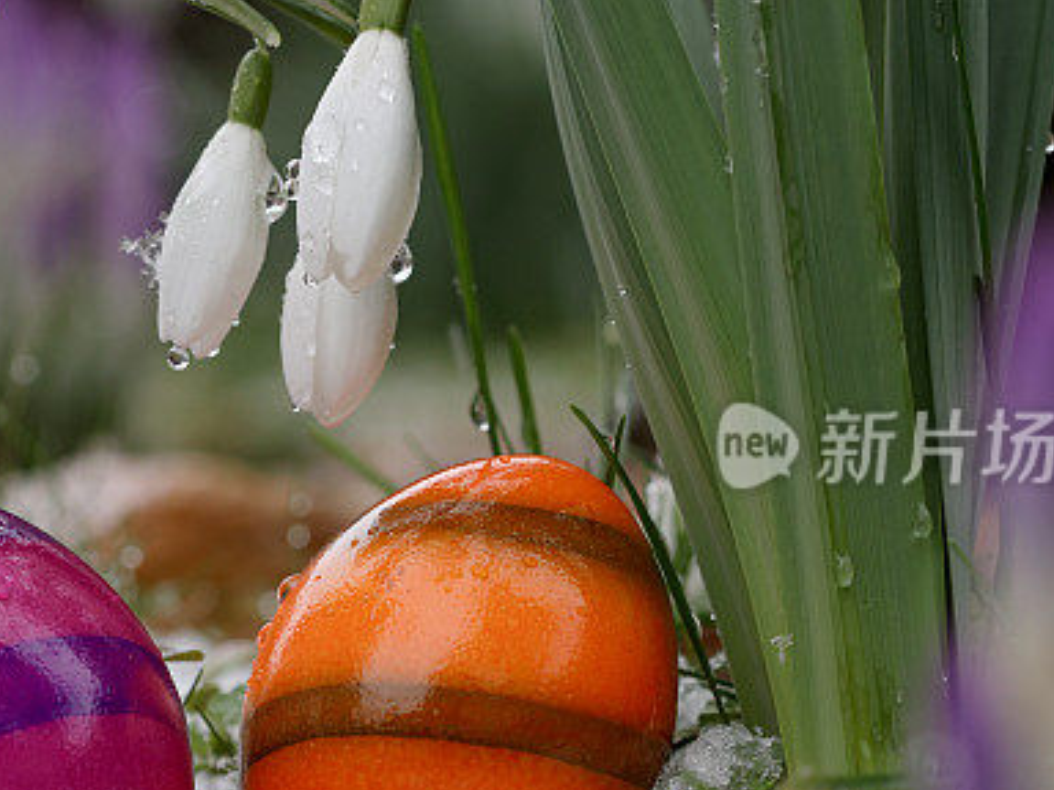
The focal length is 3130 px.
Q1. Find the true width of the grass blade located at column 457, row 240. Measure in centimeters.
A1. 0.2 centimeters

Q2. How much distance lies between the grass blade located at column 457, row 240 and the orange easter egg located at column 462, row 676, point to point, in centimeters?
A2. 6.1 centimeters

Q3. what is distance of the orange easter egg located at column 462, row 676 to the camera
Measure in centimeters.
A3. 31.9 centimeters

Q4. How much distance separates the camera from the grass blade located at column 457, row 240, in centimeters?
A4. 35.8 centimeters

